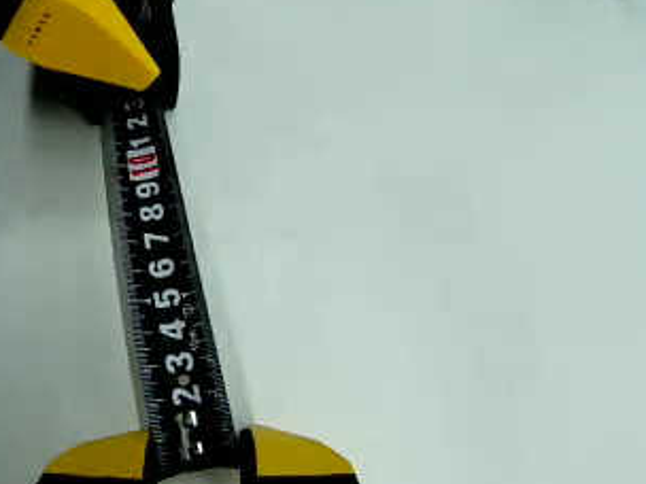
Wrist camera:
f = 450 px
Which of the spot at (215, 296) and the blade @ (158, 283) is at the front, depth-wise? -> the blade @ (158, 283)
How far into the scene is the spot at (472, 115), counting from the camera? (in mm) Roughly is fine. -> 195 millimetres
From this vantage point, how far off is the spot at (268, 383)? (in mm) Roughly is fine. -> 137 millimetres
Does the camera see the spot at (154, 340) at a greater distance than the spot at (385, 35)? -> no
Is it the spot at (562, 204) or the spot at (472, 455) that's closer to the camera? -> the spot at (472, 455)
